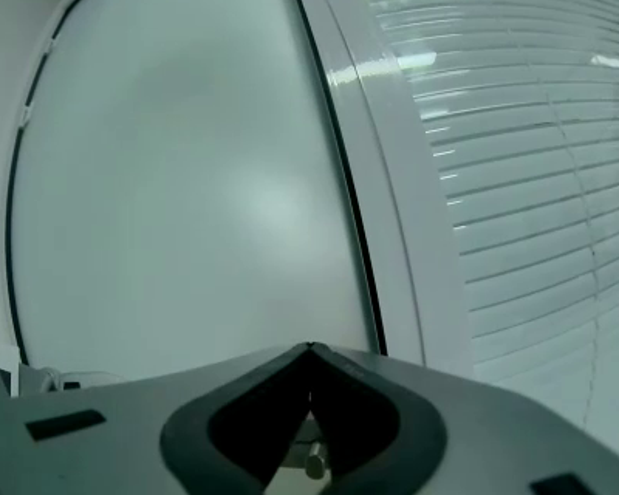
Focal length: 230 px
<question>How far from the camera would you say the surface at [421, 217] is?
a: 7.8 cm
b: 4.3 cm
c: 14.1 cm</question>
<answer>c</answer>
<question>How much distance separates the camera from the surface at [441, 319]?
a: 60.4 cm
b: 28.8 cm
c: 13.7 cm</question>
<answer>c</answer>
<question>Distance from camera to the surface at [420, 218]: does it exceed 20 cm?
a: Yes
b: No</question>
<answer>b</answer>
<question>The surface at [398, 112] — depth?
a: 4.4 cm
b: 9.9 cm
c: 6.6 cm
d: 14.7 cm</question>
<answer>d</answer>
